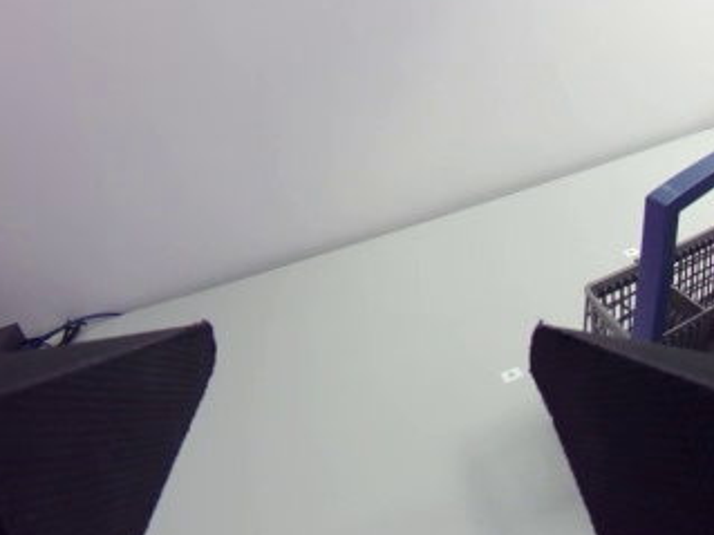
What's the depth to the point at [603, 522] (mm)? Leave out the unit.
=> 77
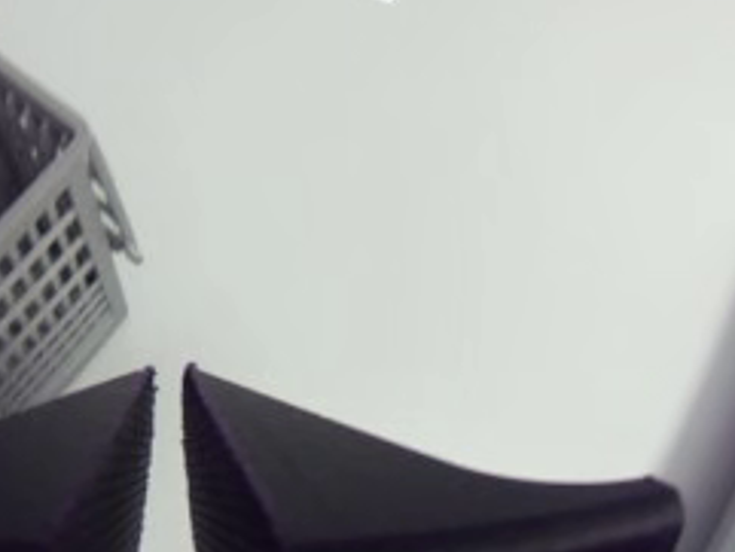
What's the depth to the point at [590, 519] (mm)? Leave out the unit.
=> 44
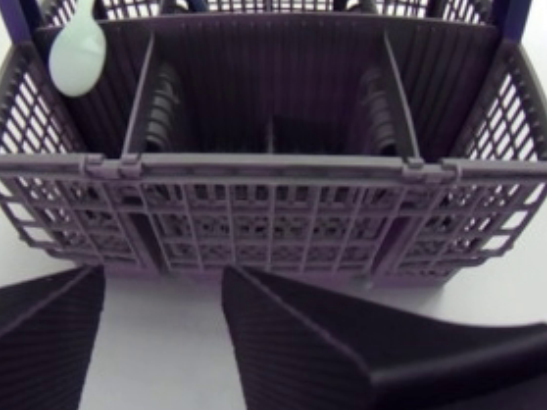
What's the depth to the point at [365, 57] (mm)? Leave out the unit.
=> 189
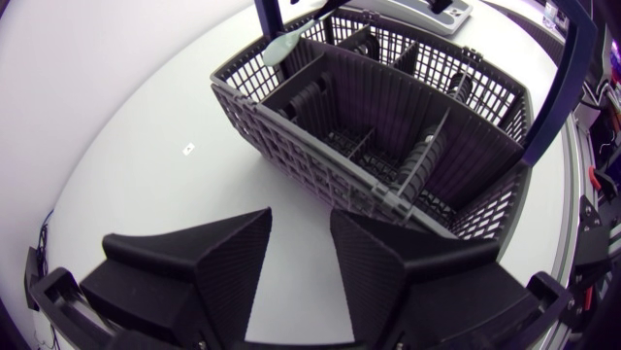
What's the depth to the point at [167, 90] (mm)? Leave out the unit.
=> 395
